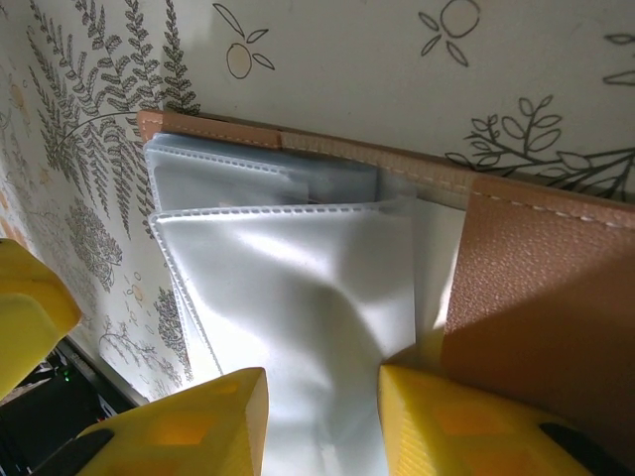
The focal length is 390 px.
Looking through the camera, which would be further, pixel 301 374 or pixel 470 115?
pixel 301 374

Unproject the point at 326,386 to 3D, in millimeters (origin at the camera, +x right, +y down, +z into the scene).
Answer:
(2, 38, 98)

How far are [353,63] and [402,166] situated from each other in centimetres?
2.1

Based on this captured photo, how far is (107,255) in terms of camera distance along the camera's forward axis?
203mm

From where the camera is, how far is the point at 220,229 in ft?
0.295

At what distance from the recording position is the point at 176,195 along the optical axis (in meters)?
0.104

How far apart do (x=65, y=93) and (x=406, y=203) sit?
0.161 metres

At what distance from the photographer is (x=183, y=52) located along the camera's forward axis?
10.2cm

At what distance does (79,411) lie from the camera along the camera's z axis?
1.082 ft

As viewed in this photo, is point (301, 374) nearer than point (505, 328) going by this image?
No

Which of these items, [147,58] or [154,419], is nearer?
[154,419]

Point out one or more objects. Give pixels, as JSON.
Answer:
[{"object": "clear sleeve", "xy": [288, 297]}]

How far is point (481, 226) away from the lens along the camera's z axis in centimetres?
6.3

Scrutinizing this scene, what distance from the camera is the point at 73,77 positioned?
150 mm

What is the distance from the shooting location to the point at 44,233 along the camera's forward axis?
275 millimetres

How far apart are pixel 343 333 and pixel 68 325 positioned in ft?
0.264

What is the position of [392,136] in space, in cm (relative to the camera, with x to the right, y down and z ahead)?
(1.3, -1.9, 7.2)

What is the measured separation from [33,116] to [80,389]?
0.808 feet
